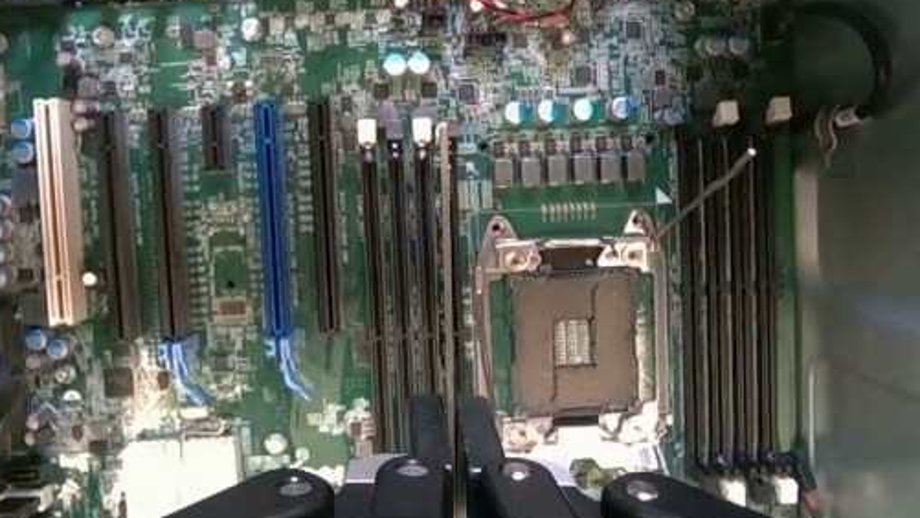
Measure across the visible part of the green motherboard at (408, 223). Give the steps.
Real size ≈ 31.7 cm
Opposite edges: (7, 265), (790, 184)
Apparent size = √((790 − 7)² + (265 − 184)²) = 787 px
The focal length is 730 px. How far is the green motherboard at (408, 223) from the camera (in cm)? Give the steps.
Depth = focal length × real size / apparent size = 730 × 31.7 / 787 = 29.4 cm
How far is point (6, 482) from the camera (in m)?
0.287
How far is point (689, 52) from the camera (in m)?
0.287
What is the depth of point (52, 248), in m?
0.274
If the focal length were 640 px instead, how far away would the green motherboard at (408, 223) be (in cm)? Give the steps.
Depth = focal length × real size / apparent size = 640 × 31.7 / 787 = 25.8 cm
